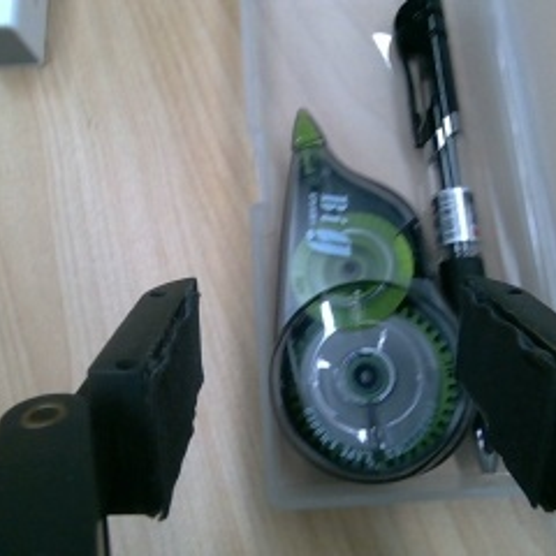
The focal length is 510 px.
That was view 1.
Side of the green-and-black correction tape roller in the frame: right.
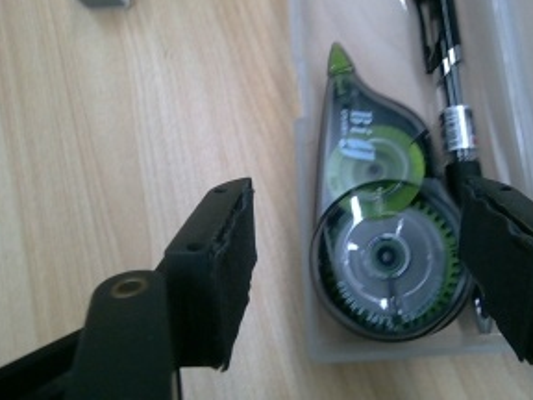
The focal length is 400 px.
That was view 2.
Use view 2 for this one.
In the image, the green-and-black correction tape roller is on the right.
